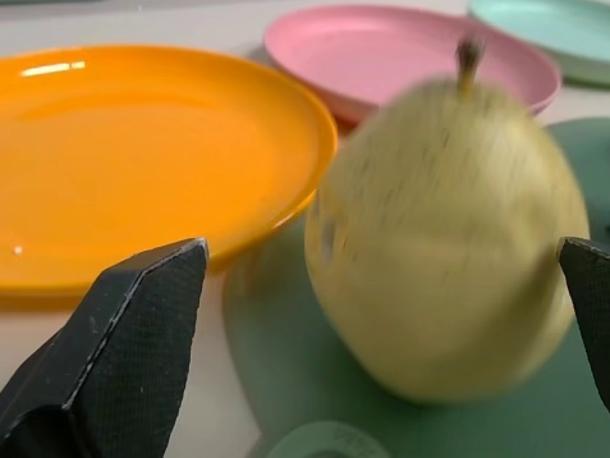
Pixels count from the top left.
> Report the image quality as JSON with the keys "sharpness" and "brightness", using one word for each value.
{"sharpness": "soft", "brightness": "bright"}
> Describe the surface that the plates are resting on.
They are on a plain, pale, whitish surface.
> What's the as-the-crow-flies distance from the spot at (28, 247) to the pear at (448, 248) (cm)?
15.3
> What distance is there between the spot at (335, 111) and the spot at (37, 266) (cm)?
16.2
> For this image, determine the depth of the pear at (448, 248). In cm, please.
9.9
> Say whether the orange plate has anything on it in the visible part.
The visible part of the orange plate is empty.
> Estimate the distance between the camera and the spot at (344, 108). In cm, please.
26.5
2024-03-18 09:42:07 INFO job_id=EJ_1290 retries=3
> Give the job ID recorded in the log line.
EJ_1290
